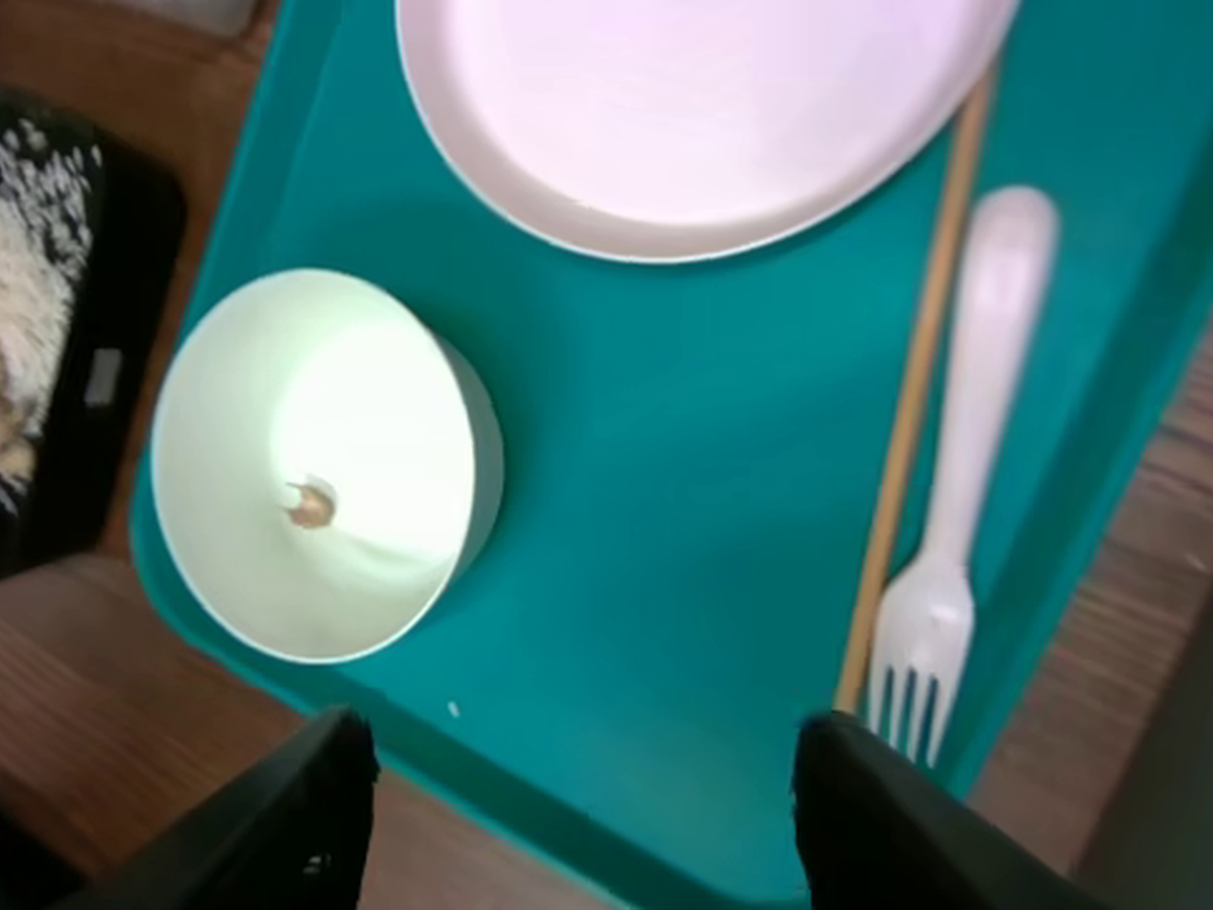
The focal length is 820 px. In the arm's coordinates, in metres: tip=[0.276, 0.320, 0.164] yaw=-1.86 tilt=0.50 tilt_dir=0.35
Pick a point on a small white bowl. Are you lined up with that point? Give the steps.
Small white bowl: pixel (327, 468)
Where the gripper would land: (750, 550)
Gap right in the image ≈ -0.151 m
Gap up in the image ≈ 0.021 m
Image right, in the arm's axes = (cos(yaw), sin(yaw)) = (cos(-1.86), sin(-1.86)) = (-0.285, -0.958)
Image up, in the arm's axes = (-sin(yaw), cos(yaw)) = (0.958, -0.285)
Move = gap right × image right + gap up × image up = -0.151 × (-0.285, -0.958) + 0.021 × (0.958, -0.285) = (0.063, 0.139) m
New position = tip + move = (0.276, 0.320) + (0.063, 0.139) = (0.339, 0.459) m
Length of the move = √(0.063² + 0.139²) = 0.153 m
Lined up (within 0.02 m)? 0.153 ≥ 0.02, so no
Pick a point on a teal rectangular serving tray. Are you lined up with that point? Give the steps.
Teal rectangular serving tray: pixel (693, 557)
Where the gripper would land: (750, 550)
Gap right in the image ≈ -0.018 m
Gap up in the image ≈ -0.003 m
Image right, in the arm's axes = (cos(yaw), sin(yaw)) = (cos(-1.86), sin(-1.86)) = (-0.285, -0.958)
Image up, in the arm's axes = (-sin(yaw), cos(yaw)) = (0.958, -0.285)
Move = gap right × image right + gap up × image up = -0.018 × (-0.285, -0.958) + (-0.003) × (0.958, -0.285) = (0.002, 0.018) m
New position = tip + move = (0.276, 0.320) + (0.002, 0.018) = (0.278, 0.338) m
Length of the move = √(0.002² + 0.018²) = 0.018 m
Lined up (within 0.02 m)? 0.018 < 0.02, so yes
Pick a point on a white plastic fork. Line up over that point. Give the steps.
White plastic fork: pixel (964, 481)
Where the gripper would land: (750, 550)
Gap right in the image ≈ 0.058 m
Gap up in the image ≈ 0.023 m
Image right, in the arm's axes = (cos(yaw), sin(yaw)) = (cos(-1.86), sin(-1.86)) = (-0.285, -0.958)
Image up, in the arm's axes = (-sin(yaw), cos(yaw)) = (0.958, -0.285)
Move = gap right × image right + gap up × image up = 0.058 × (-0.285, -0.958) + 0.023 × (0.958, -0.285) = (0.006, -0.062) m
New position = tip + move = (0.276, 0.320) + (0.006, -0.062) = (0.282, 0.258) m
Length of the move = √(0.006² + (-0.062)²) = 0.062 m
Lined up before moving (within 0.02 m)? 0.062 ≥ 0.02, so no
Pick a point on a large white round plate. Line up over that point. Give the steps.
Large white round plate: pixel (693, 102)
Where the gripper would land: (750, 550)
Gap right in the image ≈ -0.019 m
Gap up in the image ≈ 0.136 m
Image right, in the arm's axes = (cos(yaw), sin(yaw)) = (cos(-1.86), sin(-1.86)) = (-0.285, -0.958)
Image up, in the arm's axes = (-sin(yaw), cos(yaw)) = (0.958, -0.285)
Move = gap right × image right + gap up × image up = -0.019 × (-0.285, -0.958) + 0.136 × (0.958, -0.285) = (0.136, -0.021) m
New position = tip + move = (0.276, 0.320) + (0.136, -0.021) = (0.412, 0.299) m
Length of the move = √(0.136² + (-0.021)²) = 0.138 m
Lined up before moving (within 0.02 m)? 0.138 ≥ 0.02, so no
